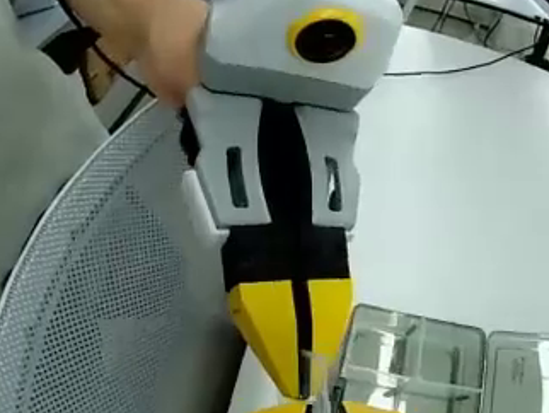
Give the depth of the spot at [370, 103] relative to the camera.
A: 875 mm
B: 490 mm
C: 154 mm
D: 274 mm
B
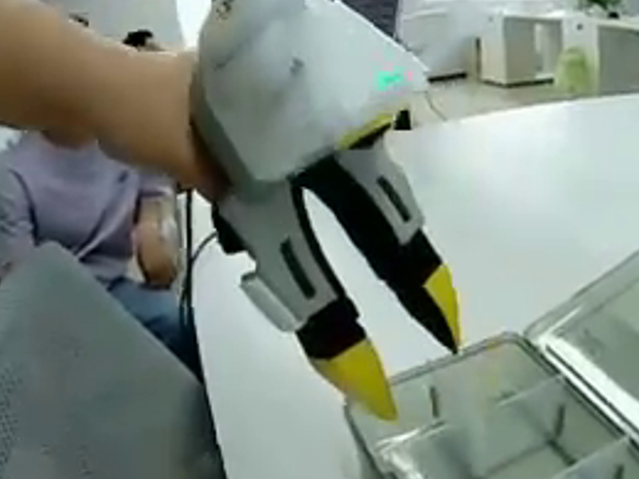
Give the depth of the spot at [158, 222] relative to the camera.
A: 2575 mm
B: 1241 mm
B
